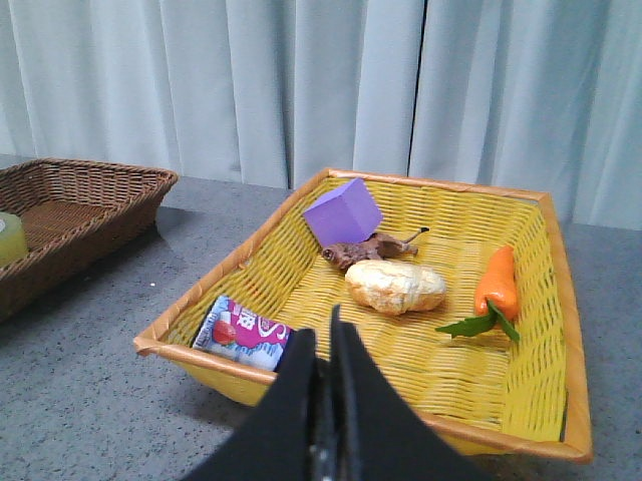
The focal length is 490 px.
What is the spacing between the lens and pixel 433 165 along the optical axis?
745 millimetres

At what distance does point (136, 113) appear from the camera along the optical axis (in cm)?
86.3

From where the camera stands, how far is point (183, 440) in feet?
1.15

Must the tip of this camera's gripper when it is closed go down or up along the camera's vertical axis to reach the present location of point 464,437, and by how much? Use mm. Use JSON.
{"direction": "down", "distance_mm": 86}

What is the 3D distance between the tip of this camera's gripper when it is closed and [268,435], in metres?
0.05

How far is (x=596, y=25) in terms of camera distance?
62.0 cm

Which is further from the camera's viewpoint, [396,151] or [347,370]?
[396,151]

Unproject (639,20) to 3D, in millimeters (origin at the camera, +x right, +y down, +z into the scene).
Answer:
(387, -251, 598)

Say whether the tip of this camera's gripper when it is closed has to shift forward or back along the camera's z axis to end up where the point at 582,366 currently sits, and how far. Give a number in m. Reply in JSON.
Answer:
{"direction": "forward", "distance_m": 0.212}

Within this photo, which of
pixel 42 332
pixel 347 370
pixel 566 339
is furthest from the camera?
pixel 42 332

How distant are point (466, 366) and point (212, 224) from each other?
40.2 centimetres

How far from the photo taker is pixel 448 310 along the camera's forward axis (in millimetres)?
494

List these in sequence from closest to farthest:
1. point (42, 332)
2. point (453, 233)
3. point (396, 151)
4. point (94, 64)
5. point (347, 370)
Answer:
point (347, 370) < point (42, 332) < point (453, 233) < point (396, 151) < point (94, 64)

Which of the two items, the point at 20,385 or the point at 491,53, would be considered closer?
the point at 20,385

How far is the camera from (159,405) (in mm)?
381

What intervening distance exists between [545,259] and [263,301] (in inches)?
10.73

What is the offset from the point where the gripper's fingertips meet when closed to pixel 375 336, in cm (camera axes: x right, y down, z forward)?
(5.0, 6.6, 33.4)

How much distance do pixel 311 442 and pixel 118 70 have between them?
885mm

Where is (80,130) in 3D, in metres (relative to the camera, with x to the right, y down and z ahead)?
(-0.434, -0.180, 0.911)

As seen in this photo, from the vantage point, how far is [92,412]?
14.67 inches

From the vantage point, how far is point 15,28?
84.6cm

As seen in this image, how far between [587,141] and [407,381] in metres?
0.48

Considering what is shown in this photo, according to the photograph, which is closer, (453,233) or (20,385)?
(20,385)

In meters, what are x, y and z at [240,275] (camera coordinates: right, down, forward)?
(-0.073, 0.044, 0.466)

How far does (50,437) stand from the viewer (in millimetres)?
350

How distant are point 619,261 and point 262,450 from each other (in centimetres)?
67.1

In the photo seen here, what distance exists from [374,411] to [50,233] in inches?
25.40
